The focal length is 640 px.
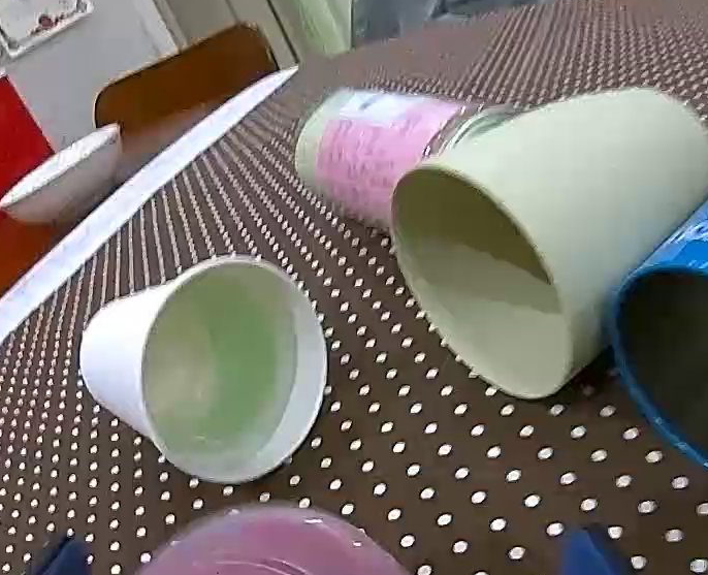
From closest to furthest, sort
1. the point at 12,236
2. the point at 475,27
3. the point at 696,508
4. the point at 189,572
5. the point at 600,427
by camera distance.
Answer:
the point at 189,572 → the point at 696,508 → the point at 600,427 → the point at 475,27 → the point at 12,236

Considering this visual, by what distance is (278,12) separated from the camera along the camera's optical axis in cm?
234.5

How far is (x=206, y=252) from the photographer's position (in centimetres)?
39.3

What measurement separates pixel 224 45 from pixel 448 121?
914 millimetres

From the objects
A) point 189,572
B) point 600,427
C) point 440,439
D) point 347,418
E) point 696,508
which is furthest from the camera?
point 347,418

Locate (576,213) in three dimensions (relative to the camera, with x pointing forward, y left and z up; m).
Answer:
(0.157, -0.057, 0.020)

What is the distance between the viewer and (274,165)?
0.484 m

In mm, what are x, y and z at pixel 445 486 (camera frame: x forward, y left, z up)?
(178, -27, -57)

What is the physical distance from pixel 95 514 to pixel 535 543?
6.58 inches

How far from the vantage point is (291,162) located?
474 millimetres

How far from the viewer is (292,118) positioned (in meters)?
0.585

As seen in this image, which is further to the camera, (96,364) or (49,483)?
(49,483)

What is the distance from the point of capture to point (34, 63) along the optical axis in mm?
1234

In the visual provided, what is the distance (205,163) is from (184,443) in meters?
0.420

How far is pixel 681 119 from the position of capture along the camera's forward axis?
0.623ft

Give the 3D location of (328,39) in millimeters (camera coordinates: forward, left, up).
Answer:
(2379, 90, 979)

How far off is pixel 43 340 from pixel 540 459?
0.343 meters

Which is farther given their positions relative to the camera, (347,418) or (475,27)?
(475,27)

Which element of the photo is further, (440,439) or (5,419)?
(5,419)

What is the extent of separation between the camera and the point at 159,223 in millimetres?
483

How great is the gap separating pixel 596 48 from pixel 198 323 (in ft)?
1.319

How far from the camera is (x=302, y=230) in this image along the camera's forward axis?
1.188 ft

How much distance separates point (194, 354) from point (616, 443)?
0.136 meters
